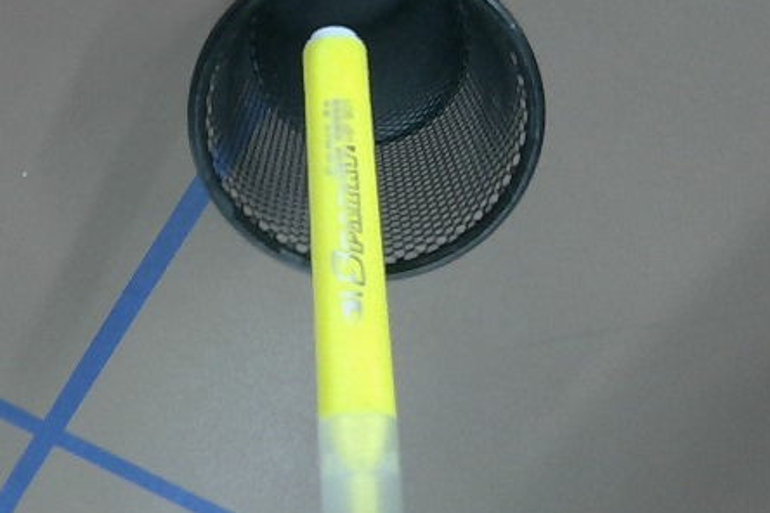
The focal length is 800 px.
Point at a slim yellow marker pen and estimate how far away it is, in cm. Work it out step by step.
Pixel: (358, 409)
Edges: (313, 299), (386, 294)
Span in the image = sqrt((386 - 313)^2 + (299 - 294)^2) = 73 px
True span: about 1.5 cm
Depth = focal length * true span / span in the image = 800 * 1.5 / 73 = 16.4 cm
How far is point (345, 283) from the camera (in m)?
0.161
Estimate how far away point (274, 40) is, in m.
0.289
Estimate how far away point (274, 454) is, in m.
0.364
